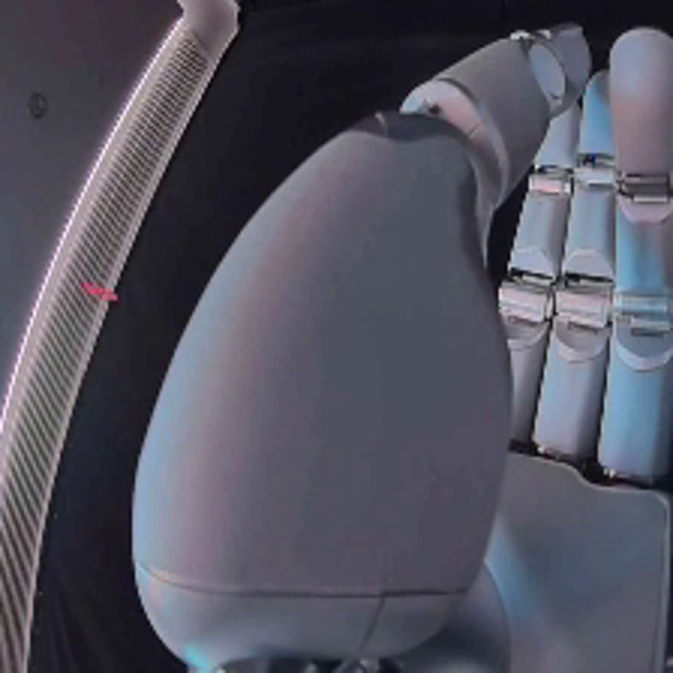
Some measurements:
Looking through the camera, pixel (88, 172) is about 72.0 in away.
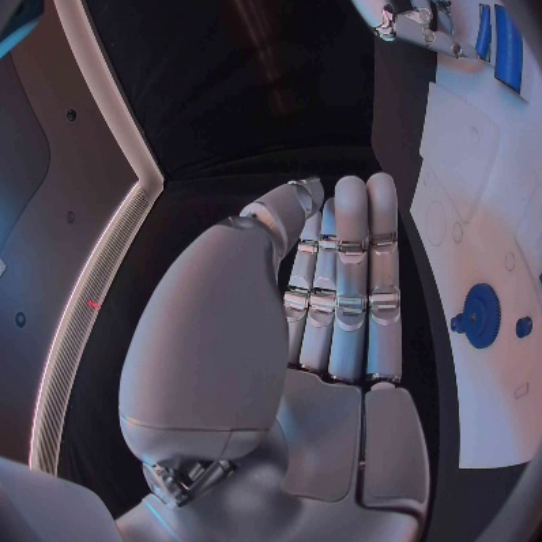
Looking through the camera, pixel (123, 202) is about 65.8 in away.
